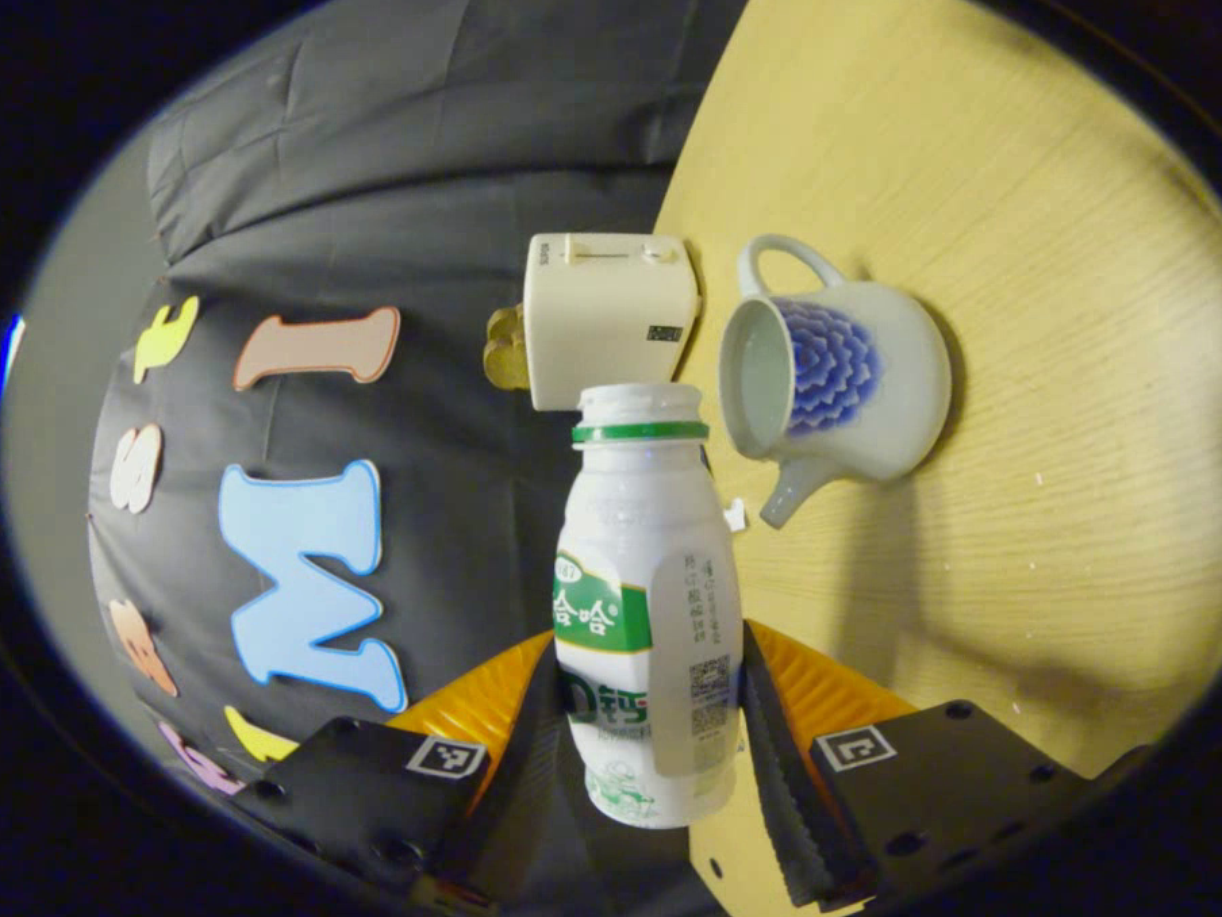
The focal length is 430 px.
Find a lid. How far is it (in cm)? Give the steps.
Location: (623, 409)
Opposite edges: (582, 414), (698, 410)
Span in pixels = √((698 - 582)² + (414 - 410)²) = 116 px
Actual span ≈ 3.1 cm
Depth = focal length × actual span / span in pixels = 430 × 3.1 / 116 = 11.5 cm
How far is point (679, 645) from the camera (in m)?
0.097
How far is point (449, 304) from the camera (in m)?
0.636
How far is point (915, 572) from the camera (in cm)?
14.4
